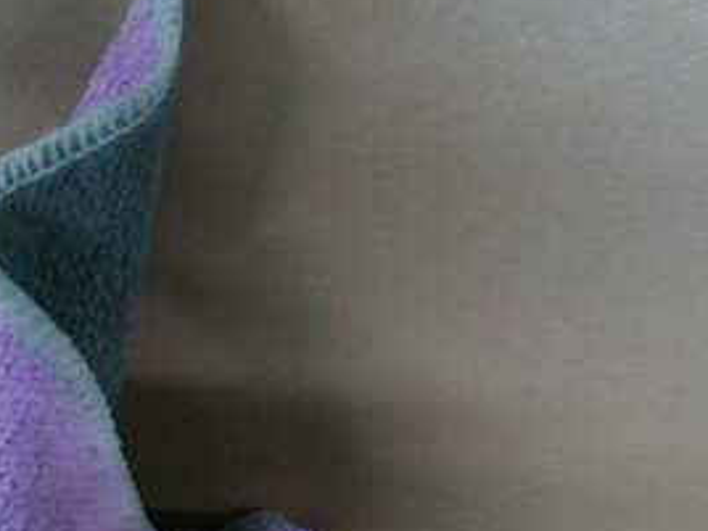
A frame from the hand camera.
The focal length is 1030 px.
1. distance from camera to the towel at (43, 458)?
0.136 meters.
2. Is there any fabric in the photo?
Yes, there is a piece of fabric in the photo.
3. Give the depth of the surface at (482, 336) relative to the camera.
0.202 meters.
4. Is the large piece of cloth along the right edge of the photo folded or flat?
The cloth is along the left edge of the photo, not the right, and it is folded or curled.
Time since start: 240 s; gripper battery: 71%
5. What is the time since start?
The time since start is 240 s.
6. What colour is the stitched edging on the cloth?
The stitched edging is light grey.
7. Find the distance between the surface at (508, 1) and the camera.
0.184 meters.
